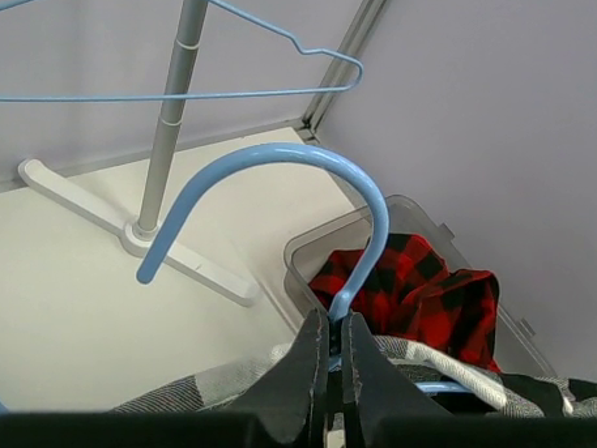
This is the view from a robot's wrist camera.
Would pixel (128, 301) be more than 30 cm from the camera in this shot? Yes
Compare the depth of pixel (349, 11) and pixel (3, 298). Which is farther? Pixel (349, 11)
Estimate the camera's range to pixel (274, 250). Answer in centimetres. 83.5 cm
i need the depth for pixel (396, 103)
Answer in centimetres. 92.8 cm
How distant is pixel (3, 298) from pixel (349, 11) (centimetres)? 68.4 cm
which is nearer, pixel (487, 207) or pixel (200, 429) Pixel (200, 429)
